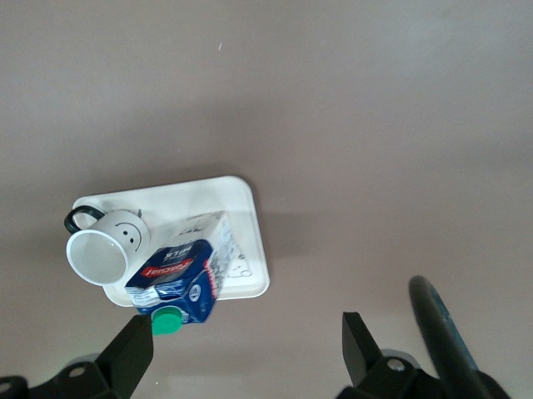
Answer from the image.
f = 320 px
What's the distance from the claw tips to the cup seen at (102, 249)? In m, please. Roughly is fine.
0.44 m, roughly.
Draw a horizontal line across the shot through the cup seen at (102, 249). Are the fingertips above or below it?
The fingertips appear below the cup seen at (102, 249) in the shot.
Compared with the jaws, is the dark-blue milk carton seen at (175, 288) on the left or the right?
Left, that's it.
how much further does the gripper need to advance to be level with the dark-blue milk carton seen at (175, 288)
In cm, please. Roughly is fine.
Roughly 16 cm ahead of the tips.
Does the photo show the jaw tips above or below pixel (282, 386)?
In the photo, the jaw tips are above pixel (282, 386).
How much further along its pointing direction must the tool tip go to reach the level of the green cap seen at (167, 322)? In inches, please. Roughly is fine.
That'd be 6 in.
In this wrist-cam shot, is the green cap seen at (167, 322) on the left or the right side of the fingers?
left
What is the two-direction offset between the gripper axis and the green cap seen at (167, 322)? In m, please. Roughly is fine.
To line the gripper up with the green cap seen at (167, 322) in its own frame, it should move 0.09 m to the left and 0.09 m down.
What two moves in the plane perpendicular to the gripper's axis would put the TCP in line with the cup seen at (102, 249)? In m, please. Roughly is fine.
The in-plane displacement from the gripper axis to the cup seen at (102, 249) amounts to 0.25 m to the left and 0.06 m down.
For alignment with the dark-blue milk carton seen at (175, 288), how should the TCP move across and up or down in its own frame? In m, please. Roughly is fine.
Move the gripper 0.08 m to the left and 0.05 m down.
